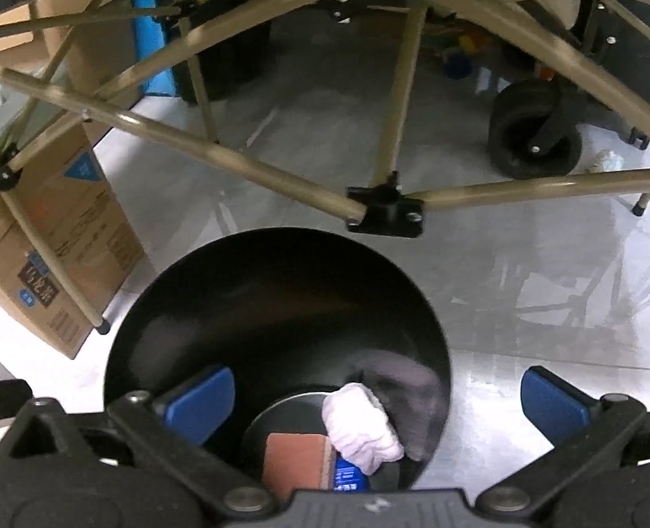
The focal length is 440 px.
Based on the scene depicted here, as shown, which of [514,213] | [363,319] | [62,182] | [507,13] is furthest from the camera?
[514,213]

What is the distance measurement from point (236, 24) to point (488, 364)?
19.06 inches

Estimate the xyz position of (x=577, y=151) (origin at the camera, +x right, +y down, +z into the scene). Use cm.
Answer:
(41.3, -18.9, 63.0)

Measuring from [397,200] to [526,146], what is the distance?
536 millimetres

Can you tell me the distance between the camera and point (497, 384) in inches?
20.00

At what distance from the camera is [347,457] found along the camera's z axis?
1.398ft

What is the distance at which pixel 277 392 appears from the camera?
1.651 feet

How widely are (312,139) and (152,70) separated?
0.627m

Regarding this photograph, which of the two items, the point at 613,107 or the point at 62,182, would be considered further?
the point at 62,182

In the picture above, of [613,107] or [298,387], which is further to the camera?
[298,387]

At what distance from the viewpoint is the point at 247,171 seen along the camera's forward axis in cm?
26.4

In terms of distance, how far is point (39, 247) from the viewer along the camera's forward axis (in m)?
0.452

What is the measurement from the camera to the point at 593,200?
688mm

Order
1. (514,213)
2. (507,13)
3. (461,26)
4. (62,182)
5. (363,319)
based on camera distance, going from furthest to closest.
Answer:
(461,26) → (514,213) → (62,182) → (363,319) → (507,13)

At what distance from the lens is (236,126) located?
0.900m

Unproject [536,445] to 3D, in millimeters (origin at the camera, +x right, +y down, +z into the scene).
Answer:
(245, 219, 450)

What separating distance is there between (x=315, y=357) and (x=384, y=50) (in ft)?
3.069

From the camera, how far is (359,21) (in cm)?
120.3

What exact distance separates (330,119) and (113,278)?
1.737 ft

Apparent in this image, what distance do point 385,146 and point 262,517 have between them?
0.878 feet

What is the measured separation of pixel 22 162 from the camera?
1.128ft

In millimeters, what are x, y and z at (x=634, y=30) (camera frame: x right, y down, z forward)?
(487, -387, 511)

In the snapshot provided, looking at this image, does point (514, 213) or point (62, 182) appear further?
point (514, 213)
